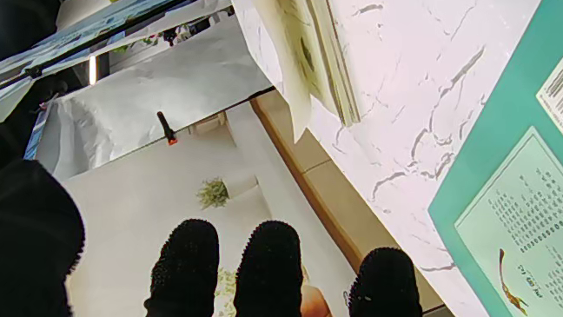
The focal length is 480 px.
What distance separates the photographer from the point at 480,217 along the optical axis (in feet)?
0.863

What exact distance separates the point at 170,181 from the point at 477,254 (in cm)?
83.1

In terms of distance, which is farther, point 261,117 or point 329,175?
point 261,117

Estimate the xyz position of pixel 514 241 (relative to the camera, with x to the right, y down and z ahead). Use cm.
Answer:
(11.4, 4.1, 23.6)

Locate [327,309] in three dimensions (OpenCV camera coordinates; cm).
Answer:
(6.5, 21.3, 65.3)

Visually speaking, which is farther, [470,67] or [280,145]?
[280,145]

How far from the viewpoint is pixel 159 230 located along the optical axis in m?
0.918

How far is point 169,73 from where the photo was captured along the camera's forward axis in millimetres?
2628

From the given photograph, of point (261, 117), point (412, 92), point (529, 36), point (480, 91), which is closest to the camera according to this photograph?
point (529, 36)

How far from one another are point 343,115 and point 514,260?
225mm

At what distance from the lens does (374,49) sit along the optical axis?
33.4 cm

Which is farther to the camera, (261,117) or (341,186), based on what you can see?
(261,117)

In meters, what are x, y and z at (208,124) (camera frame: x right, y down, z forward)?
(-0.177, -0.078, 1.154)

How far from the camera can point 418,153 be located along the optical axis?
0.336m

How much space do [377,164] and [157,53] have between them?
2720 mm

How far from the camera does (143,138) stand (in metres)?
2.207

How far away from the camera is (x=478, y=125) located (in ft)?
0.763

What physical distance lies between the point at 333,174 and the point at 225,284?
0.898ft

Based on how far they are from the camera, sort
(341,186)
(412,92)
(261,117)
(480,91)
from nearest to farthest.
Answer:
(480,91) < (412,92) < (341,186) < (261,117)

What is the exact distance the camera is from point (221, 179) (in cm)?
98.6

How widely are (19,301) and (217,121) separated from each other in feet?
3.617

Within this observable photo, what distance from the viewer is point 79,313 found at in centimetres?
79.5

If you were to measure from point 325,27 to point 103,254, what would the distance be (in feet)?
2.305
